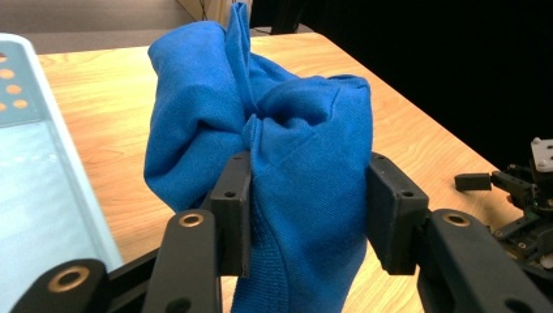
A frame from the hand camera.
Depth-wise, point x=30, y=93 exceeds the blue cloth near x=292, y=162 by 174 millimeters.
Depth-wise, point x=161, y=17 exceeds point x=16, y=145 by 1448 millimeters.
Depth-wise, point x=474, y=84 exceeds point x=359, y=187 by 779 millimeters.
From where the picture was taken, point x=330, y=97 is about 88 millimeters away.
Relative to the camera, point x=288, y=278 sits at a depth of 80 millimeters.
